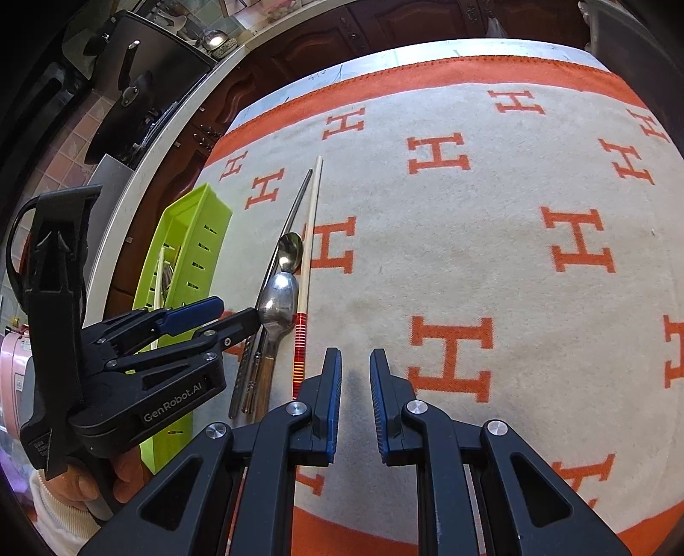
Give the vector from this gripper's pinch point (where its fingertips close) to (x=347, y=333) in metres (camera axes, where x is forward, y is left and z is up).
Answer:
(0.033, 0.005, 0.012)

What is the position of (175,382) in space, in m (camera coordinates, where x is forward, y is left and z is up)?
(0.089, 0.075, -0.038)

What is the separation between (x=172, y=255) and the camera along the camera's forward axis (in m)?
0.289

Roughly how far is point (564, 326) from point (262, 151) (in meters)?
0.354

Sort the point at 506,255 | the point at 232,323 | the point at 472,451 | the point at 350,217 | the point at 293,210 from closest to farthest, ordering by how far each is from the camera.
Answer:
the point at 472,451 < the point at 506,255 < the point at 232,323 < the point at 350,217 < the point at 293,210

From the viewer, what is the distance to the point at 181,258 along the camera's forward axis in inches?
7.99

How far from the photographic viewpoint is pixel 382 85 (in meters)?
0.235

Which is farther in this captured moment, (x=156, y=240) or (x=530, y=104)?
(x=156, y=240)

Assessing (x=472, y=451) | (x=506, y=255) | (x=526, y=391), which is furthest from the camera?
(x=506, y=255)

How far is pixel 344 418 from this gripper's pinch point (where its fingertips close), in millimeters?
42

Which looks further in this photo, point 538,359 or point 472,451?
point 538,359

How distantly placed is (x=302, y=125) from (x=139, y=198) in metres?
0.348

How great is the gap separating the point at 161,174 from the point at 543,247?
615mm

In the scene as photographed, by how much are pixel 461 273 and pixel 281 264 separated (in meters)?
0.129

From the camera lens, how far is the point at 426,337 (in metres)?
0.141

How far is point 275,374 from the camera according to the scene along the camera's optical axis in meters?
0.176

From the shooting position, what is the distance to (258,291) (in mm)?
207

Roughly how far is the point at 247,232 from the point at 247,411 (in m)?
0.165

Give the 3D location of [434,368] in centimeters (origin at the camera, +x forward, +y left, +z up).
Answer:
(13.4, -4.4, -4.0)

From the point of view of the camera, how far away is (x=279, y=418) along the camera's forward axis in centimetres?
7.5

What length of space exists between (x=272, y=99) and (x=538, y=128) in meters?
0.428

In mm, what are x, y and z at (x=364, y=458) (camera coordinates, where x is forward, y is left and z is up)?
(133, -6, -97)

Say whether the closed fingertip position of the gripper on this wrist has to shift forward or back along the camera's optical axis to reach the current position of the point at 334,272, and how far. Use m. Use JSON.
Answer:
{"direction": "forward", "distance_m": 0.051}

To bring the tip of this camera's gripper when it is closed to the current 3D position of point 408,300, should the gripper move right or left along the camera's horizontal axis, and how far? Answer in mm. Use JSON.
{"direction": "right", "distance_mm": 31}

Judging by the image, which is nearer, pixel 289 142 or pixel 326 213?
pixel 326 213

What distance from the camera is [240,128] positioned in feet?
1.161

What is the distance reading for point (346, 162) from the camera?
211 mm
